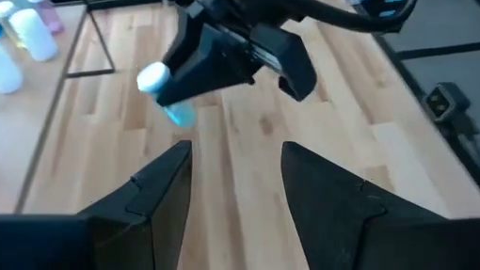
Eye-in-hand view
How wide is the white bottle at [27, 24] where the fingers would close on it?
Best guess: 3.4 centimetres.

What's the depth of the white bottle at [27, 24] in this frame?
Roughly 36.8 centimetres.

